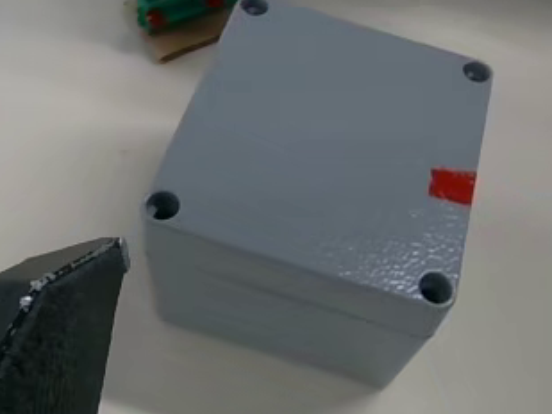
(1) What distance is the lid at [334, 150] from the camera at? [m] Answer in a sentence.
Solution: It's about 0.169 m away.
(2) How far does the camera sit from pixel [292, 88]? [m] Answer in a sentence.
Solution: That's 0.178 m.
(3) Depth estimate for pixel [227, 215], please. [m] Tell me briefly.
Solution: Estimated at 0.157 m.
